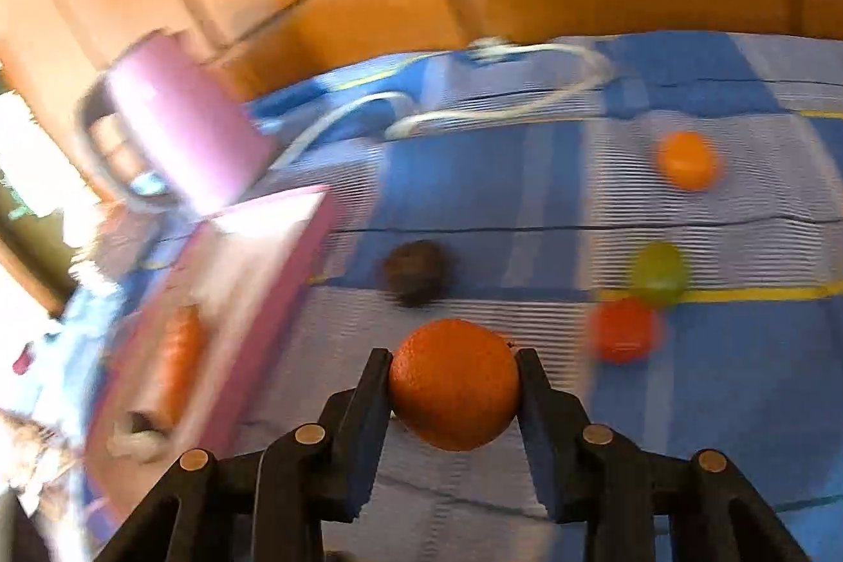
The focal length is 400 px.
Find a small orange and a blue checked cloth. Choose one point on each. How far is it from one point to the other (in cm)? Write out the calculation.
Small orange: pixel (455, 389), depth ≈ 9.3 cm
Blue checked cloth: pixel (762, 333), depth ≈ 13.4 cm
Difference across the image ≈ 13.9 cm
Depth difference = 13.4 - 9.3 = 4.1 cm
Distance = √(difference across the image² + depth difference²) = √(13.9² + 4.1²) = 14.5 cm
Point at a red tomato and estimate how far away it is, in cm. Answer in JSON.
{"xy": [623, 327], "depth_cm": 14.9}
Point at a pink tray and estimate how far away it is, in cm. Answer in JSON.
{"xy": [248, 261], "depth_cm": 32.0}
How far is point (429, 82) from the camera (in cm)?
40.0
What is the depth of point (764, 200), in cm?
17.4
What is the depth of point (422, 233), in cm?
26.0
